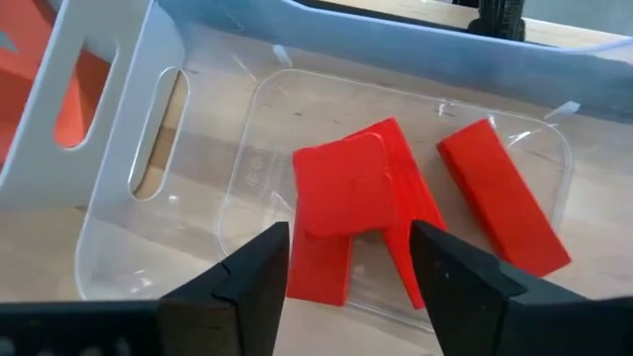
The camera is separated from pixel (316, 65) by 19 centimetres.
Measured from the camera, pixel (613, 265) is 16 centimetres away.
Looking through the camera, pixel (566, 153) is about 16 centimetres away.
